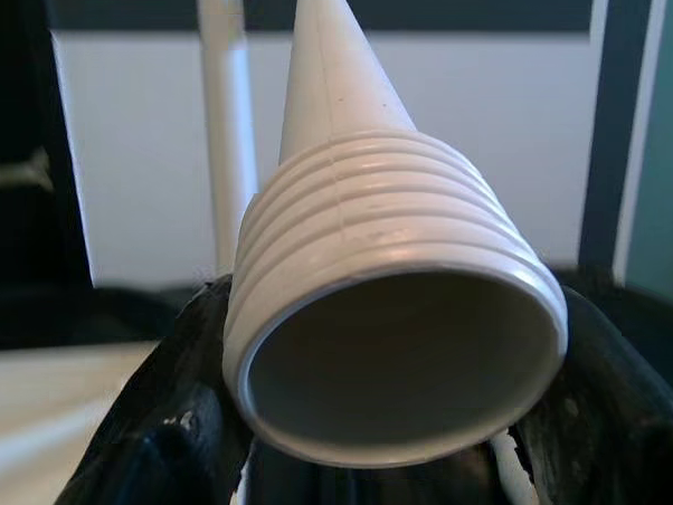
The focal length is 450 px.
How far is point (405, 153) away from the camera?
6.6cm

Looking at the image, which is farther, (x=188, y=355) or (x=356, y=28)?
(x=356, y=28)

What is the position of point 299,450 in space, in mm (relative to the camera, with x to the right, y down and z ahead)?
(-6, 29, 68)

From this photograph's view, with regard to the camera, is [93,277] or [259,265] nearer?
[259,265]

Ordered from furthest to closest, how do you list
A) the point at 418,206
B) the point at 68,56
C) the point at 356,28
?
the point at 68,56 → the point at 356,28 → the point at 418,206

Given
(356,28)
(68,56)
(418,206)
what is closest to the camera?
(418,206)

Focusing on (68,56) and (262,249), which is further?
(68,56)

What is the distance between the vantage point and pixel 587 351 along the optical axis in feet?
0.21

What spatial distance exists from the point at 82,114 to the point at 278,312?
724 millimetres

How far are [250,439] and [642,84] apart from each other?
2.645ft

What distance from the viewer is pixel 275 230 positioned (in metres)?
0.06

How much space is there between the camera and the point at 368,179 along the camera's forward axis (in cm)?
6.1

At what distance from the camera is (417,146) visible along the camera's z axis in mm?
67

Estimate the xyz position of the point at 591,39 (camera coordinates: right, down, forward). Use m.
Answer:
(0.368, -0.307, 0.643)

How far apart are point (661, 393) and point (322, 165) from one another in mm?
54

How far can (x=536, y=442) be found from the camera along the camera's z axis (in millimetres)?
68

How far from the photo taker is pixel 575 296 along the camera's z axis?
0.228 ft

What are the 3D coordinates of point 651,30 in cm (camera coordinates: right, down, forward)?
(45.1, -31.8, 64.1)

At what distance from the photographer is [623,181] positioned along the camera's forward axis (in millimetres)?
706

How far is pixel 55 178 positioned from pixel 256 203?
0.73 m

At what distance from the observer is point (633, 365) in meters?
0.06

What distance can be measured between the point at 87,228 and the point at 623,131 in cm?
82.8
